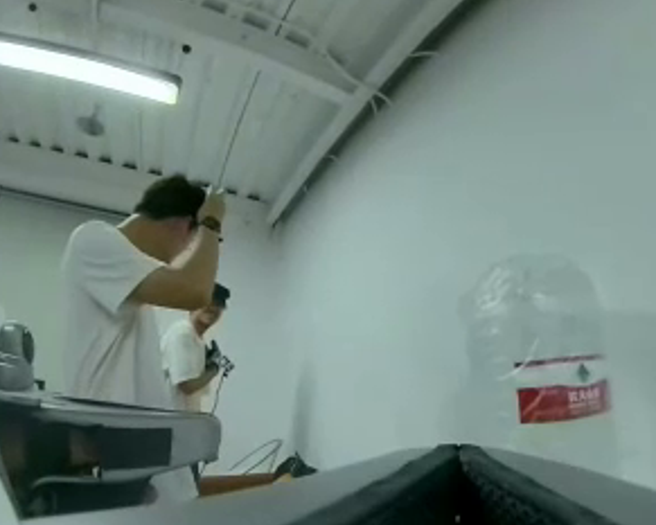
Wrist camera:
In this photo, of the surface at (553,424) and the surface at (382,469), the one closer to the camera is the surface at (382,469).
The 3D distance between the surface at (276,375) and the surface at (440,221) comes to 207.3 centimeters.
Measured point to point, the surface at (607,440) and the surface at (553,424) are 10.8 centimeters apart.
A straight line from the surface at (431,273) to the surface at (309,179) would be 192.9 centimeters long.
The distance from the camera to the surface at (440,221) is 119.5 centimeters.
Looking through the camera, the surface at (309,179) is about 288.9 centimeters away.
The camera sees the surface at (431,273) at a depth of 117.6 centimeters.
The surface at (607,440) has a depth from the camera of 36.3 centimeters.
